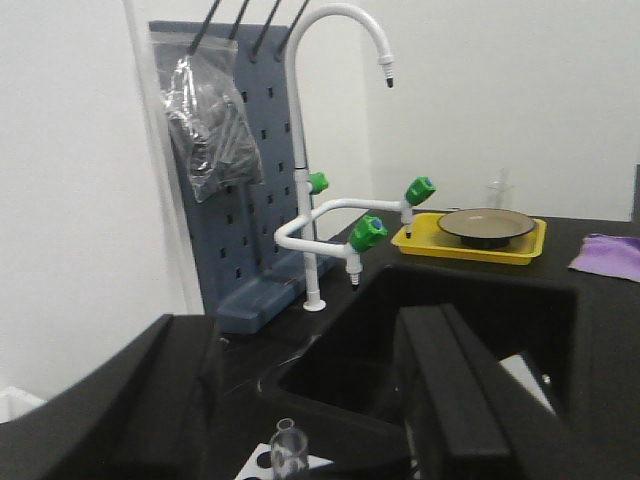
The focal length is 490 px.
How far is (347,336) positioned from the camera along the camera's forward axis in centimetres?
99.4

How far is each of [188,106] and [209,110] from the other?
0.129 feet

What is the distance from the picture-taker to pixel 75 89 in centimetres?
69.1

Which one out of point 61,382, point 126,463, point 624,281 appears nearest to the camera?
point 126,463

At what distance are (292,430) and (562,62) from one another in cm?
116.1

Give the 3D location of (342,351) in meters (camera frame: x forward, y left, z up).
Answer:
(0.972, -0.067, -0.260)

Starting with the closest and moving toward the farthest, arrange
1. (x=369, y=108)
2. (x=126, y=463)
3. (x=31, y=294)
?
(x=126, y=463)
(x=31, y=294)
(x=369, y=108)

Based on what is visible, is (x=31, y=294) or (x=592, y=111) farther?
(x=592, y=111)

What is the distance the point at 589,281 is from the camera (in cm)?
99.9

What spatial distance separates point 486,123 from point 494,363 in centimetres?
137.6

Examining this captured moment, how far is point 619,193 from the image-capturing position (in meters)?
1.27

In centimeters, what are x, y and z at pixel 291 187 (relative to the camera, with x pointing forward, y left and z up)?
(114.6, 4.0, 7.5)

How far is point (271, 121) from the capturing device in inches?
41.59

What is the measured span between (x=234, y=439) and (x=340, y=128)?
92.9cm

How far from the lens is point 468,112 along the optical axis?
1.38 m

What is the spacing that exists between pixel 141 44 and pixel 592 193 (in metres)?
1.15

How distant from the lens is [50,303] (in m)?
0.68

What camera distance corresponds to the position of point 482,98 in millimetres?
1346

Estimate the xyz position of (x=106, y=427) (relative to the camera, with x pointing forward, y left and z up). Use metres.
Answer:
(0.075, 0.031, -0.031)

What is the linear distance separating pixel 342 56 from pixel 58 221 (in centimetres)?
93.3

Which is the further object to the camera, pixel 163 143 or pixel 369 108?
pixel 369 108

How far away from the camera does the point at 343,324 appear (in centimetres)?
97.6

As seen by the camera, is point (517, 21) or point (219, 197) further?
point (517, 21)
